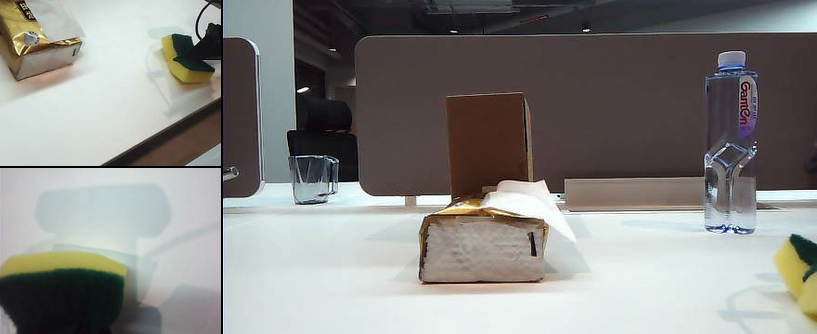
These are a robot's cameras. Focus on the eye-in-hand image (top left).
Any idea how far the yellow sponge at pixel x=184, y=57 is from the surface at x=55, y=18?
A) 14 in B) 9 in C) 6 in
B)
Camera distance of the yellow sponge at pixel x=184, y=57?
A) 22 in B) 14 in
A)
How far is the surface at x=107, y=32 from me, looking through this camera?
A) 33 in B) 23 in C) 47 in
B)
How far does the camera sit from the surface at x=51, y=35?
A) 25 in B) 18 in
B)
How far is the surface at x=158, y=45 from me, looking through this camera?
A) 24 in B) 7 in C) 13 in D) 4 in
A)
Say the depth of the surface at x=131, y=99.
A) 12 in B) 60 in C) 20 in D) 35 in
C)
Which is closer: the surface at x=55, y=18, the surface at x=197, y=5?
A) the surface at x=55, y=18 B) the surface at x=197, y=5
A)
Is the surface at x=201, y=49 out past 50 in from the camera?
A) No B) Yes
A)
